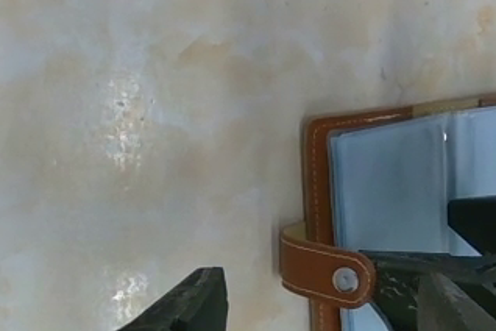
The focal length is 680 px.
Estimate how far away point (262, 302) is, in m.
0.264
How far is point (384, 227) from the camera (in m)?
0.288
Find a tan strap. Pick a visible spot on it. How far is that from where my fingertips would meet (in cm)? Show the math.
Where the fingertips would meet: pixel (316, 291), depth ≈ 14.9 cm
Tan strap: pixel (326, 272), depth ≈ 25.1 cm
Ahead = object depth - fingertip depth = 25.1 - 14.9 = 10.2 cm
Right of the fingertips ≈ 0.4 cm
Down from the fingertips ≈ 0.6 cm
Total distance = √(ahead² + right² + down²) = √(10.2² + 0.4² + 0.6²) = 10.2 cm
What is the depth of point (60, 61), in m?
0.203
